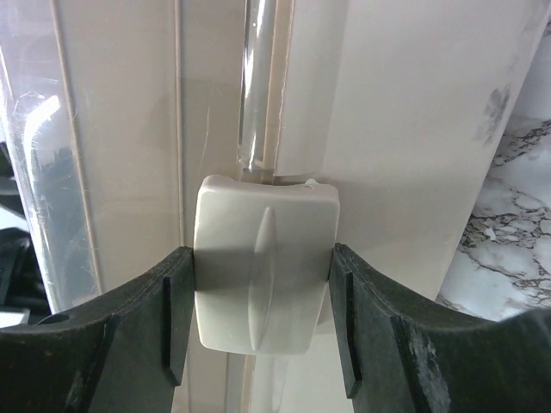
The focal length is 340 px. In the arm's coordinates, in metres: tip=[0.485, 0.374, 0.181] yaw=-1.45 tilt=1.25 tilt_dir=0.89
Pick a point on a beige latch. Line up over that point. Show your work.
Beige latch: at (263, 215)
Where the gripper would land: (491, 223)
Offset right in the picture ≈ 0.019 m, ignoring height (the point only appears left of the landing spot because of the viewpoint)
Offset up in the picture ≈ 0.020 m
Picture right, in the arm's axes = (cos(yaw), sin(yaw)) = (cos(-1.45), sin(-1.45)) = (0.121, -0.993)
Picture up, in the arm's axes = (-sin(yaw), cos(yaw)) = (0.993, 0.121)
Move = offset right · picture right + offset up · picture up = 0.019 · (0.121, -0.993) + 0.020 · (0.993, 0.121) = (0.022, -0.016) m
Goal = tip + move = (0.485, 0.374) + (0.022, -0.016) = (0.507, 0.358) m
Length of the move = √(0.022² + (-0.016)²) = 0.027 m
Already lined up (within 0.02 m)? 0.027 ≥ 0.02, so no
